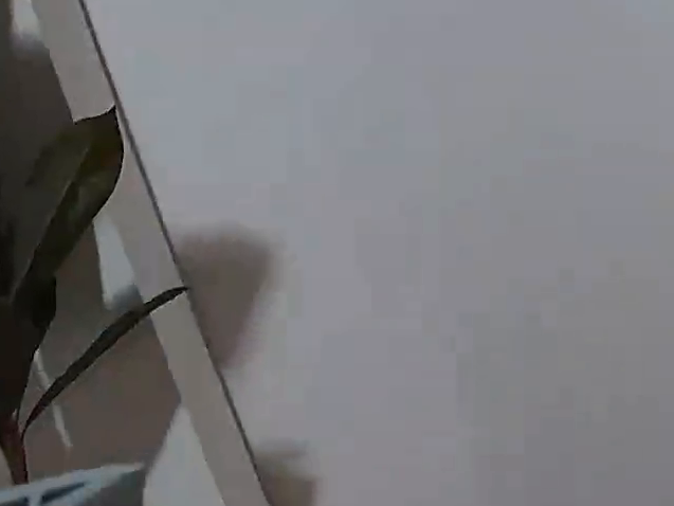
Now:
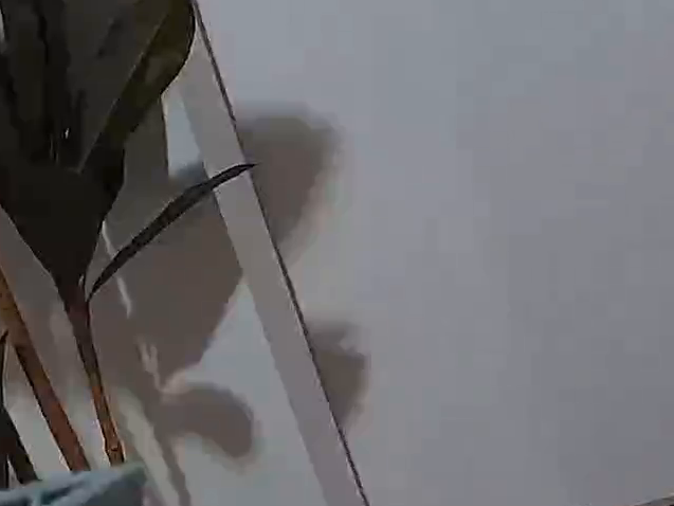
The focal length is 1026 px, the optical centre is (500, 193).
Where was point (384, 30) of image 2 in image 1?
[319, 146]
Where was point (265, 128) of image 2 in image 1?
[201, 249]
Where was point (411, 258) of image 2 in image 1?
[355, 374]
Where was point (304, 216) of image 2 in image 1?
[244, 337]
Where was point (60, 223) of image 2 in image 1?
out of view
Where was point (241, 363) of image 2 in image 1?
[184, 493]
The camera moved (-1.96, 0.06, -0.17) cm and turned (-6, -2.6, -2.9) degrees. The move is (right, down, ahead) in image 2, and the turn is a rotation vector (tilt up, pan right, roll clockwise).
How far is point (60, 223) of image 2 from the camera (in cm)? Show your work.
Same point in image 1: out of view, so can't triangulate
Estimated depth ≈ 105.3 cm
